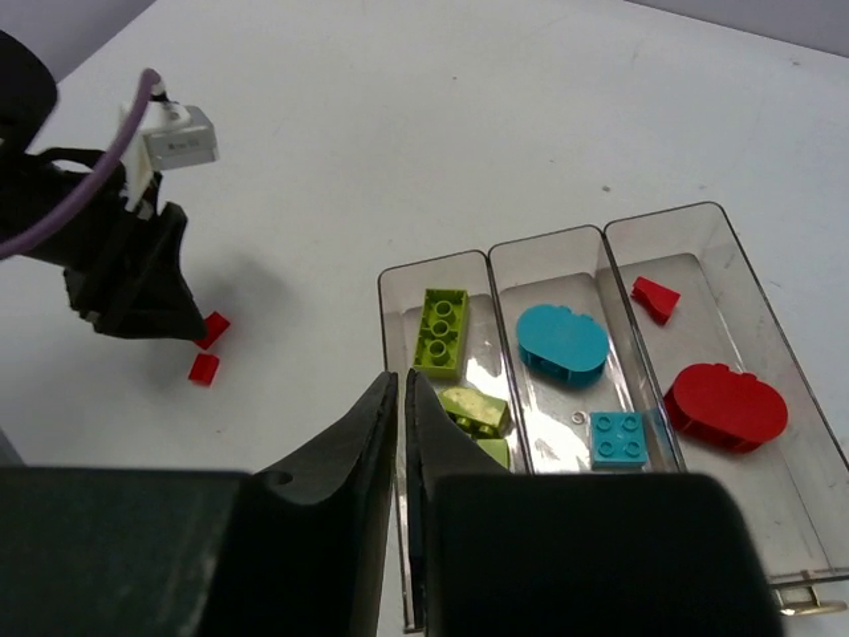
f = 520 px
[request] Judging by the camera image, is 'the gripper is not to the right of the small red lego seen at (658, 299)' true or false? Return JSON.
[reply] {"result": "true"}
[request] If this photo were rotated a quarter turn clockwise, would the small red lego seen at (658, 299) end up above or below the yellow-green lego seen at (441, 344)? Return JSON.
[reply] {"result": "below"}
